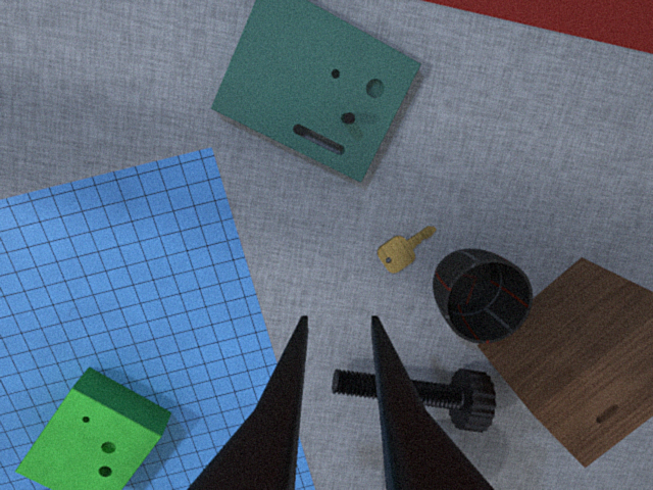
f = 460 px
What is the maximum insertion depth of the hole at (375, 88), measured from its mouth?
0.5 cm
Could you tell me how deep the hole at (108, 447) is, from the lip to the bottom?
0.5 cm
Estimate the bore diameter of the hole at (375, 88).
1.0 cm
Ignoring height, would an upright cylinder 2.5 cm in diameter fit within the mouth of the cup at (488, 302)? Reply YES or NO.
YES
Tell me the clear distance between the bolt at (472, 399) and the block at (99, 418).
10.9 cm
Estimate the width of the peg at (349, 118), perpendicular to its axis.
0.6 cm
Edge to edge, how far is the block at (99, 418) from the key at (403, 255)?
17.3 cm
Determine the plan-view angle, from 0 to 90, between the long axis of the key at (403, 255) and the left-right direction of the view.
35 deg
